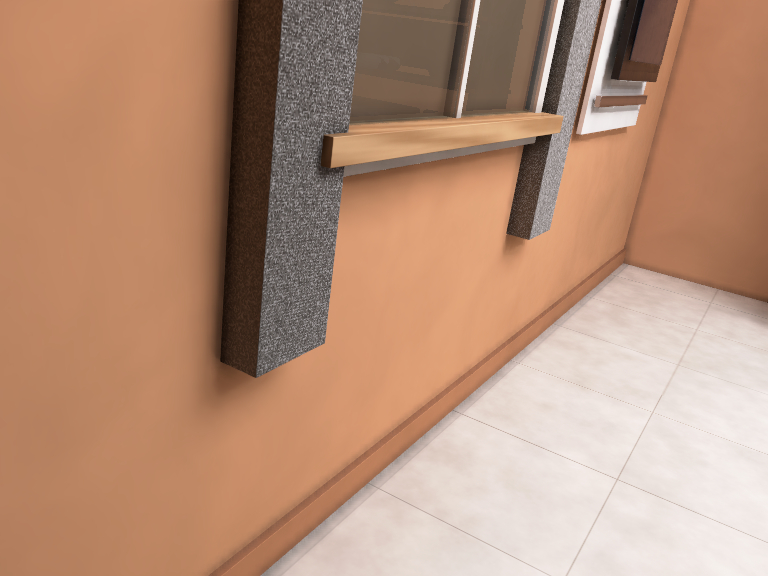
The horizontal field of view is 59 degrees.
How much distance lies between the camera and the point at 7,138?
2.395 feet

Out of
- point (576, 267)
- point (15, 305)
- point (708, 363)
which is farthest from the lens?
point (576, 267)

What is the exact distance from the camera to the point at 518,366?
2555 mm

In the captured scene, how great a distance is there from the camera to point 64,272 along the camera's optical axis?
0.839 meters

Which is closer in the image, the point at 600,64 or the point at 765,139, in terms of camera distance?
the point at 600,64

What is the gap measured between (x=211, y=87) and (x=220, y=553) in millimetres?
880

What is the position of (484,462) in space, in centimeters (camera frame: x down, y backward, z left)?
(49.8, -193.8, -28.7)

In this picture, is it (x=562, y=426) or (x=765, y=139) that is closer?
(x=562, y=426)

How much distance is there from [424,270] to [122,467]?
925mm

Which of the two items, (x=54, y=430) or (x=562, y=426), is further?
(x=562, y=426)

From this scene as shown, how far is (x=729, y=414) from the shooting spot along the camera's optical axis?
95.03 inches

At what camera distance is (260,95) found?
0.967 metres

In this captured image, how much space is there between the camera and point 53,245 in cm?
81.5

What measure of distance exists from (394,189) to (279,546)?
0.813 m

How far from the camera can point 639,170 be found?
12.315 feet

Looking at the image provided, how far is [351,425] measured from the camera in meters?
1.642

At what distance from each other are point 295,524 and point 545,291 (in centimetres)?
164.6

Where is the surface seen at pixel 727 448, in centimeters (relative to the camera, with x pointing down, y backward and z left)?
(51.7, -219.0, -110.7)

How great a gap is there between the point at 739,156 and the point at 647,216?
0.563 meters

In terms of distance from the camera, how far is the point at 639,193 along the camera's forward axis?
12.878 ft

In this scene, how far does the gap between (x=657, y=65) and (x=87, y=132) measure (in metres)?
2.686

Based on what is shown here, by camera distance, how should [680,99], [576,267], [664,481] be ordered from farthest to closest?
[680,99] > [576,267] > [664,481]

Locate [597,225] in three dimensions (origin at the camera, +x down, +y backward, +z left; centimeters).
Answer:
(-30.1, -327.0, -102.7)
